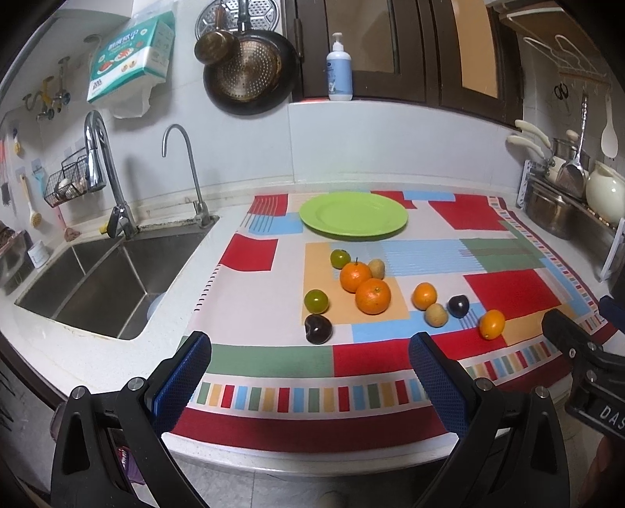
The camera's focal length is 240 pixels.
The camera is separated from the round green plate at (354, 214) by 485 mm.
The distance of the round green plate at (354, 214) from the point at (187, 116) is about 485 mm.
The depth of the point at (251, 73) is 381 mm.
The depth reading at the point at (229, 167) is 554 mm.
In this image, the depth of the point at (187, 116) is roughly 465 mm.
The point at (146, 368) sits 209 mm from the camera.
